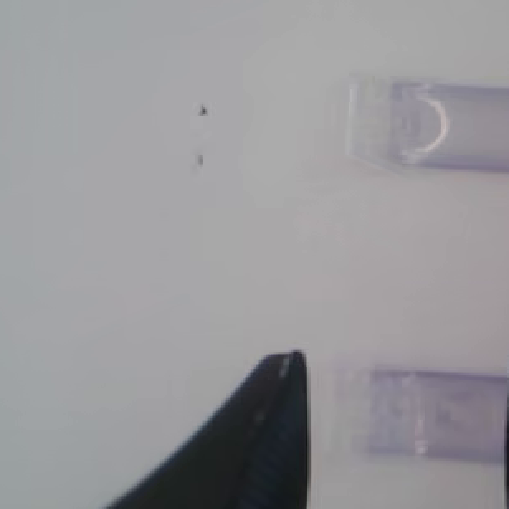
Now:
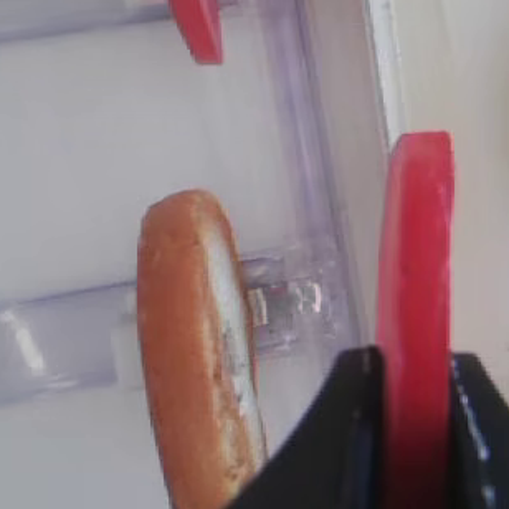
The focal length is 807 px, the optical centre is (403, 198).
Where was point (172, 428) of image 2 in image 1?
out of view
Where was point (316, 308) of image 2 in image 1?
out of view
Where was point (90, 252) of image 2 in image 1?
out of view
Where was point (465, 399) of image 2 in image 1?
on the gripper
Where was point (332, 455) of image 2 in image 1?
on the gripper
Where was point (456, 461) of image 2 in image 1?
on the gripper
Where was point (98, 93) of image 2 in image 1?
out of view
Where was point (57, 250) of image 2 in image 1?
out of view
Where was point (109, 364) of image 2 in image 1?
out of view
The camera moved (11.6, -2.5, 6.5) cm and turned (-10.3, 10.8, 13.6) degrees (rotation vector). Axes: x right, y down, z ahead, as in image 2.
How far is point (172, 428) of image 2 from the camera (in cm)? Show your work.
Match in image 1: out of view, so can't triangulate
Depth ≈ 18.1 cm
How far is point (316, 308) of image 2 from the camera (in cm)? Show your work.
Match in image 1: out of view, so can't triangulate
Depth ≈ 28.4 cm
